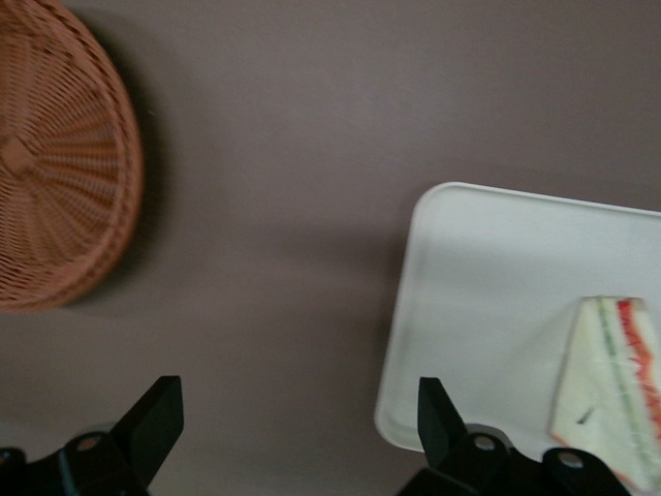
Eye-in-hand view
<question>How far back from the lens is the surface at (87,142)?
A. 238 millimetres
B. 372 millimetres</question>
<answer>B</answer>
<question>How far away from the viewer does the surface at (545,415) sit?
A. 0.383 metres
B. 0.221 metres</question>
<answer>A</answer>
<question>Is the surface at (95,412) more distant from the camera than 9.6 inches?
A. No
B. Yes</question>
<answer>B</answer>
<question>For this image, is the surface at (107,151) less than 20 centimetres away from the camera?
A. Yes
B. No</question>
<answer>B</answer>
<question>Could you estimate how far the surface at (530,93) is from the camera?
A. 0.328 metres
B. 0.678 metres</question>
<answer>A</answer>
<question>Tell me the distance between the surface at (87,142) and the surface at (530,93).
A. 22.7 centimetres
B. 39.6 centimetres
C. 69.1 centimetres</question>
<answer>B</answer>
